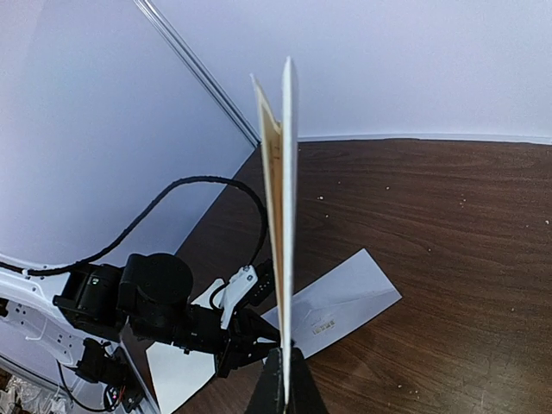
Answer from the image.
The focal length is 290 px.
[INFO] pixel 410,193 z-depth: 0.459 metres.
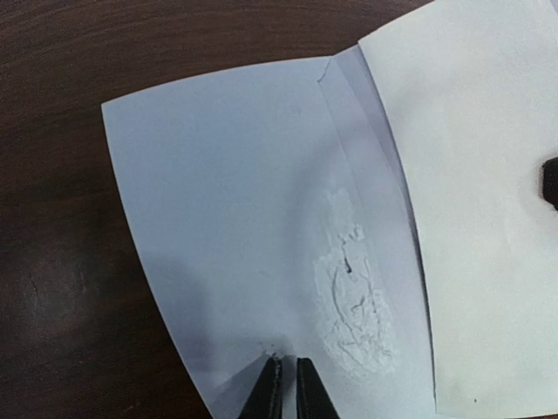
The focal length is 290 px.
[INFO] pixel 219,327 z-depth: 0.092 metres.
